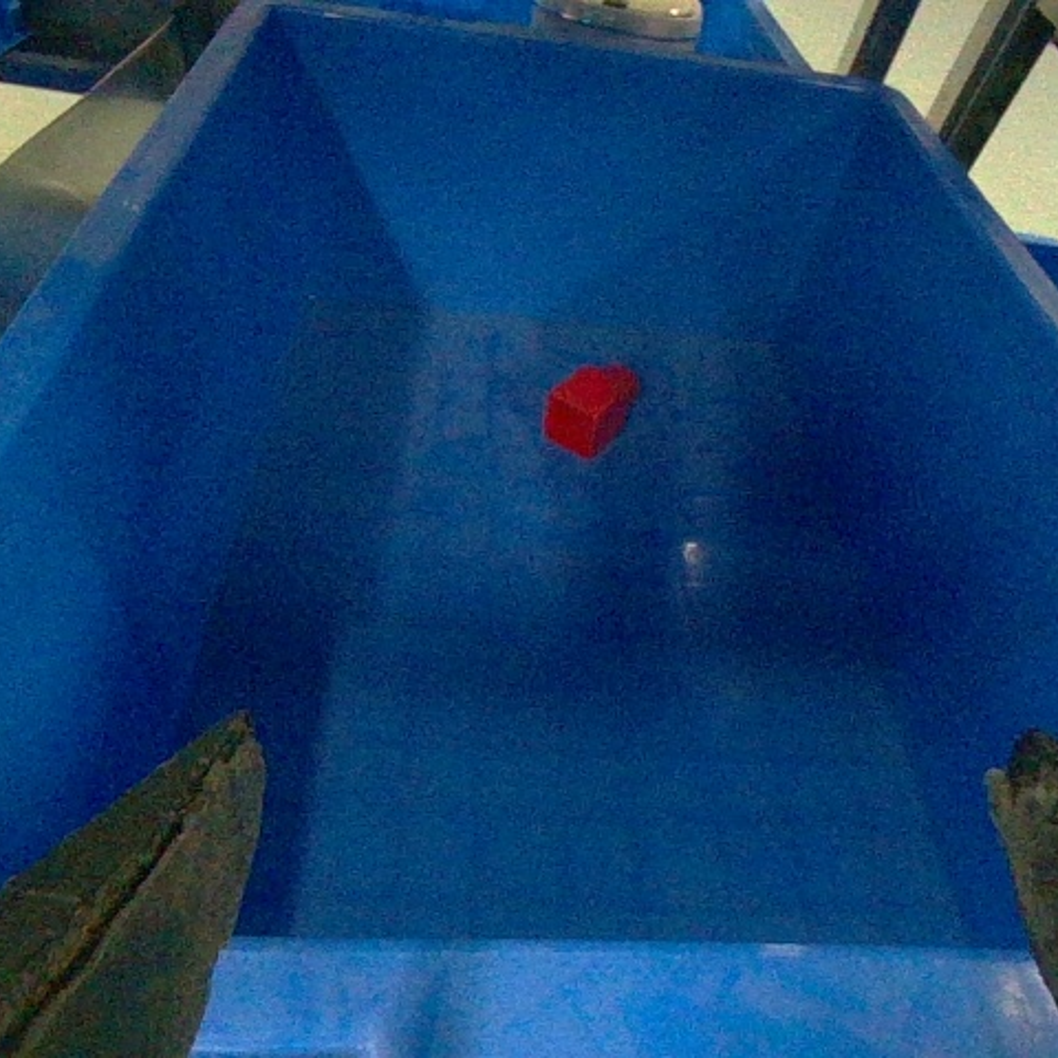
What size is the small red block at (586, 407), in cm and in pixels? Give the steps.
Real span ≈ 5.5 cm
Endpoints: (566, 449), (608, 365)
Span in pixels = √((608 − 566)² + (449 − 365)²) = 94 px
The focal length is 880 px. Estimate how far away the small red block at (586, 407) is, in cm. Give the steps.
Depth = focal length × real span ÷ span in pixels = 880 × 5.5 ÷ 94 = 51.5 cm
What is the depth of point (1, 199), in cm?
56.0
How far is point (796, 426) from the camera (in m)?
0.548
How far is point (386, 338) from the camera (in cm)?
54.8
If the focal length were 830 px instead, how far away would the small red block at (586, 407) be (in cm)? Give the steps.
Depth = focal length × real span ÷ span in pixels = 830 × 5.5 ÷ 94 = 48.6 cm
